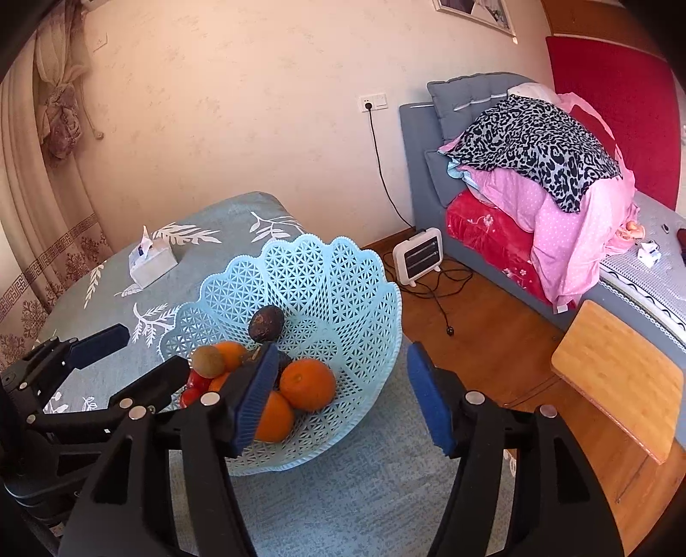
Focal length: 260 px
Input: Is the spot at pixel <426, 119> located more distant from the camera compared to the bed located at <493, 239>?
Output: yes
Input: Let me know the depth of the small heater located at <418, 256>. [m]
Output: 1.305 m from the camera.
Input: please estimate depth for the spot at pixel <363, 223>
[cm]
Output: I'd say 152.3 cm.
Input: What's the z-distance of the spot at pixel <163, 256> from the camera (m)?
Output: 0.403 m from the camera.
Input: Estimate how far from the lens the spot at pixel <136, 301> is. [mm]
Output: Maybe 361 mm.
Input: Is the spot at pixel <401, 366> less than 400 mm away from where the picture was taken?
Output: yes
